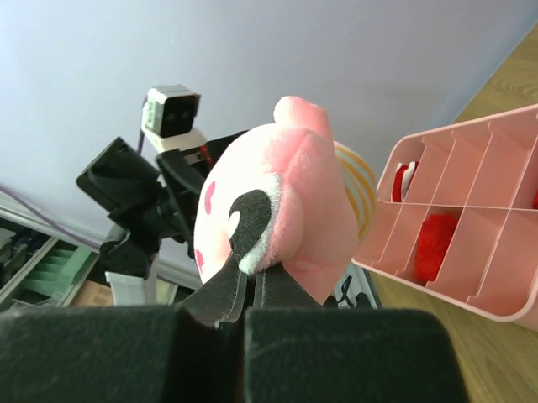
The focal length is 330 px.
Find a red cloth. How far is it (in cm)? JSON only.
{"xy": [438, 228], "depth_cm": 42.2}
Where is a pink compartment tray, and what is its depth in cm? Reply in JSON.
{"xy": [477, 171], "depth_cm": 41.2}
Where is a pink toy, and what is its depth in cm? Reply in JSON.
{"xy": [282, 201], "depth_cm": 11.4}
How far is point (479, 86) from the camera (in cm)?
59.9
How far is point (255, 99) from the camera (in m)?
0.624
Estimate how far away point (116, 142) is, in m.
0.337
